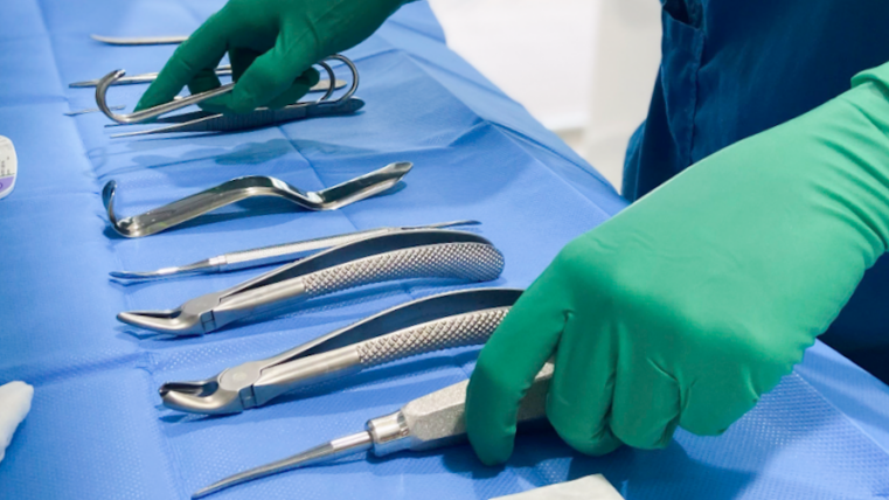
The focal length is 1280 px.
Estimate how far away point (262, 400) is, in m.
0.489
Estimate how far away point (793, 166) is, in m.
0.482
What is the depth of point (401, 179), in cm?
69.0
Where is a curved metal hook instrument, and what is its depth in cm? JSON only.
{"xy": [219, 92], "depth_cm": 72.2}
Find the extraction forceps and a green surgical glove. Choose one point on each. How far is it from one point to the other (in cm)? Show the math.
Extraction forceps: pixel (334, 277), depth ≈ 54.7 cm
Green surgical glove: pixel (745, 263), depth ≈ 46.2 cm
Gap across the image ≈ 16.1 cm
Depth gap = 54.7 - 46.2 = 8.5 cm
Distance = √(gap across the image² + depth gap²) = √(16.1² + 8.5²) = 18.2 cm
